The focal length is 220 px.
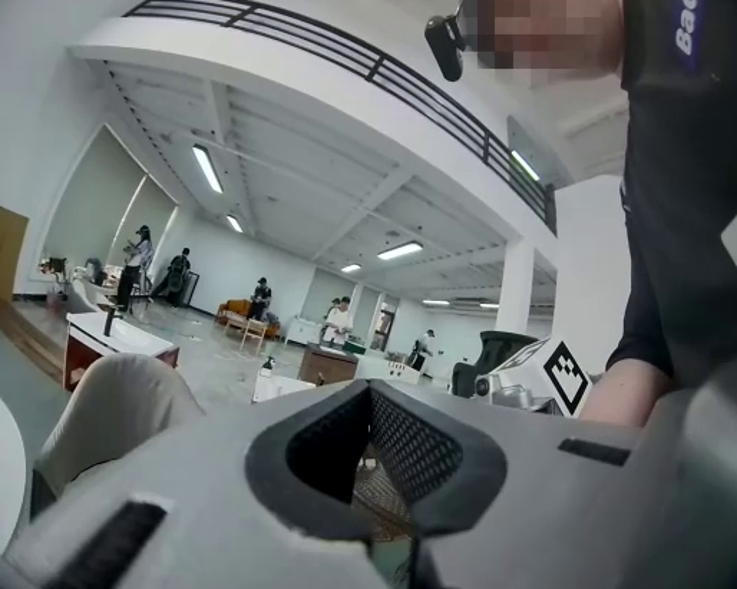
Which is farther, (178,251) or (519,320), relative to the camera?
(178,251)

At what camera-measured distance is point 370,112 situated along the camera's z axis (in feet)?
4.169

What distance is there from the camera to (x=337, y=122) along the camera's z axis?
1.292 m

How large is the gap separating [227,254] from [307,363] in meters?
3.568

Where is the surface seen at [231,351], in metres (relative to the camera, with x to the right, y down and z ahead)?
(-2.501, 1.090, 3.549)

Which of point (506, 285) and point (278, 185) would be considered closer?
point (506, 285)

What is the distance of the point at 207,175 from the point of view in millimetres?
2377

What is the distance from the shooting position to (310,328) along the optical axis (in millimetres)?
4694

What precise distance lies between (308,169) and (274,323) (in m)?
3.490

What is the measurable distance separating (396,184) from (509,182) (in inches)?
60.31

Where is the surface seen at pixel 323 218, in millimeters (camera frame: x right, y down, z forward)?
(-831, -1391, 3761)

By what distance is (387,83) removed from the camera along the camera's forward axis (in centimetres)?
157.8

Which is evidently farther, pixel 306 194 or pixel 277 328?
pixel 277 328

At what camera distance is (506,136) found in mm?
2479

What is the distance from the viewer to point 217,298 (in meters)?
4.546

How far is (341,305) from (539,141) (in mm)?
4731

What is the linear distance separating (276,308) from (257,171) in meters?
3.027

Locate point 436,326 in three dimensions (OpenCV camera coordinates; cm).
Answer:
(168.8, 79.7, 524.4)

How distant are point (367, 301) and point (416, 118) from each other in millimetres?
3902

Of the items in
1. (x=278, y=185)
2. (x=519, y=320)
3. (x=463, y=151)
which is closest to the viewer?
(x=463, y=151)

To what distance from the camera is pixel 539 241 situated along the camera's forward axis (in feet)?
7.170

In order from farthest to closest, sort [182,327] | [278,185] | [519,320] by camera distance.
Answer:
1. [182,327]
2. [278,185]
3. [519,320]

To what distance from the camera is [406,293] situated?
5106mm
